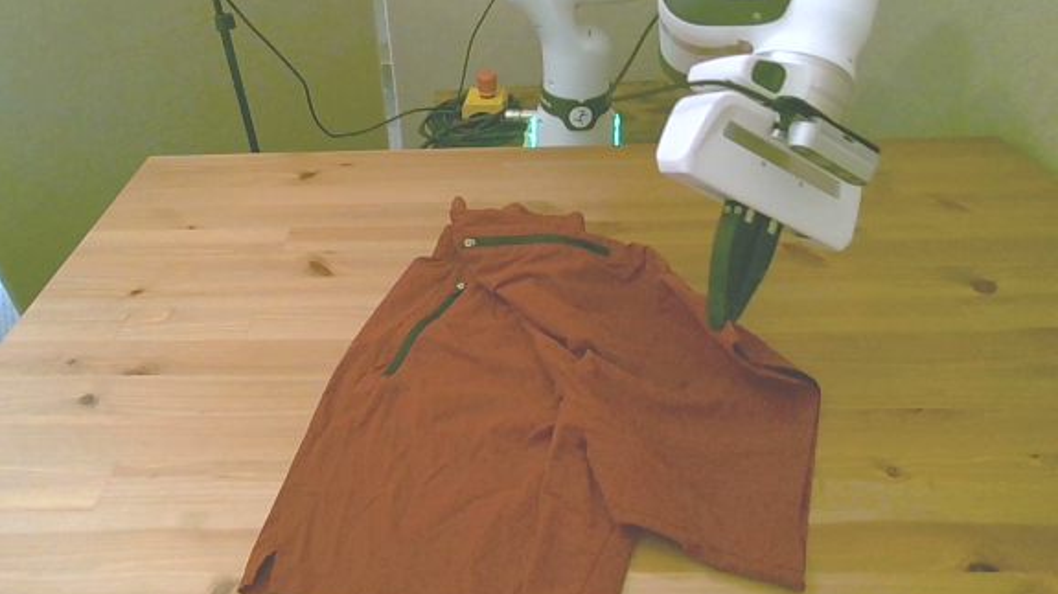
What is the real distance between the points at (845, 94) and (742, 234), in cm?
13.7
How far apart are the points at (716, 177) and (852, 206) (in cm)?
15.0
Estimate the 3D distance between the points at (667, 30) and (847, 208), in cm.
21.7
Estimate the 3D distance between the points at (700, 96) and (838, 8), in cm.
13.1
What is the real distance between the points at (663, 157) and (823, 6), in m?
0.176
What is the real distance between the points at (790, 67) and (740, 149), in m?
0.077
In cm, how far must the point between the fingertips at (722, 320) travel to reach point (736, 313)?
1.4
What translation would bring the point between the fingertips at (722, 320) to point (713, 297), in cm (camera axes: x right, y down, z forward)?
-0.7, -1.9, 0.2
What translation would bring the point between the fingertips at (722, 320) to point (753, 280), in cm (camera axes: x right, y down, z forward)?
2.4, -3.3, -0.3
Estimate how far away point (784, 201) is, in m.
0.587
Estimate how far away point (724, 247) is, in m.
0.591
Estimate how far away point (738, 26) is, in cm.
59.0
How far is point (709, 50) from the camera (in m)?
0.634
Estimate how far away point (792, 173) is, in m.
0.589
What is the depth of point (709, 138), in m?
0.554
